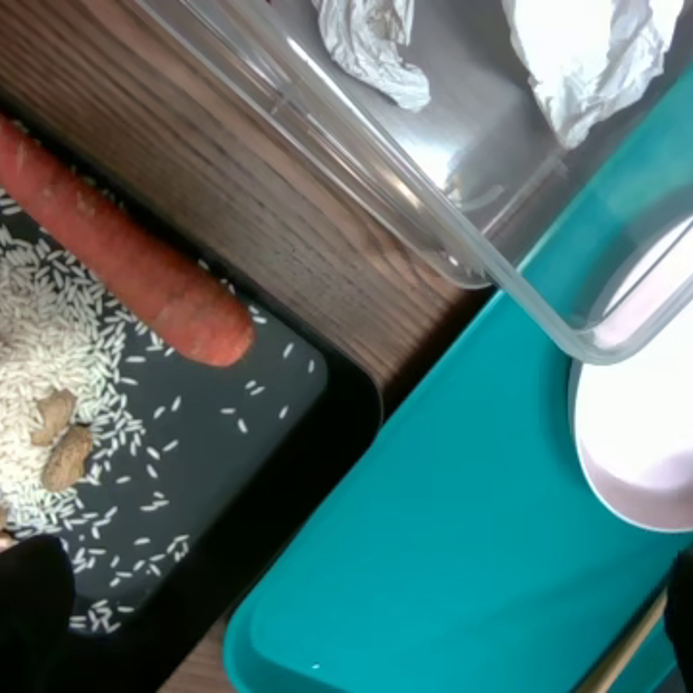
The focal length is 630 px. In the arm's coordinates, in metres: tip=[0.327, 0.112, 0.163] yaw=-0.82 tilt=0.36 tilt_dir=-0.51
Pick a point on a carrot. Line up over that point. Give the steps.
Carrot: pixel (153, 278)
Spot straight below the gripper: (233, 312)
Offset right in the picture ≈ -0.025 m
Offset up in the picture ≈ 0.014 m
Picture right, in the arm's axes = (cos(yaw), sin(yaw)) = (cos(-0.82), sin(-0.82)) = (0.682, -0.731)
Picture up, in the arm's axes = (-sin(yaw), cos(yaw)) = (0.731, 0.682)
Move = offset right · picture right + offset up · picture up = -0.025 · (0.682, -0.731) + 0.014 · (0.731, 0.682) = (-0.007, 0.028) m
New position = tip + move = (0.327, 0.112) + (-0.007, 0.028) = (0.320, 0.140) m
Length of the move = √((-0.007)² + 0.028²) = 0.029 m
Lined up before the move (within 0.02 m)? 0.029 ≥ 0.02, so no
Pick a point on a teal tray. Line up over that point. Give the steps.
Teal tray: pixel (461, 580)
Spot straight below the gripper: (233, 312)
Offset right in the picture ≈ 0.116 m
Offset up in the picture ≈ -0.170 m
Picture right, in the arm's axes = (cos(yaw), sin(yaw)) = (cos(-0.82), sin(-0.82)) = (0.682, -0.731)
Picture up, in the arm's axes = (-sin(yaw), cos(yaw)) = (0.731, 0.682)
Move = offset right · picture right + offset up · picture up = 0.116 · (0.682, -0.731) + (-0.170) · (0.731, 0.682) = (-0.045, -0.201) m
New position = tip + move = (0.327, 0.112) + (-0.045, -0.201) = (0.282, -0.089) m
Length of the move = √((-0.045)² + (-0.201)²) = 0.206 m
Lined up before the move (within 0.02 m)? 0.206 ≥ 0.02, so no
